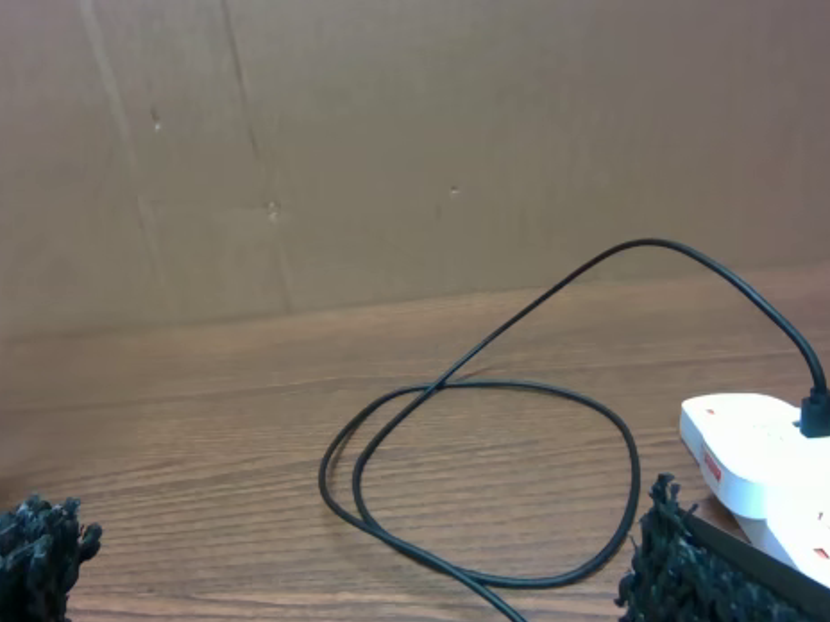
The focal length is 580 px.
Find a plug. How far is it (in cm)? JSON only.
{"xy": [821, 403], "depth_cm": 26.4}
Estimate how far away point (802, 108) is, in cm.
51.9
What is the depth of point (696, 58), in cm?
51.2
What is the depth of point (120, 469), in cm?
44.2
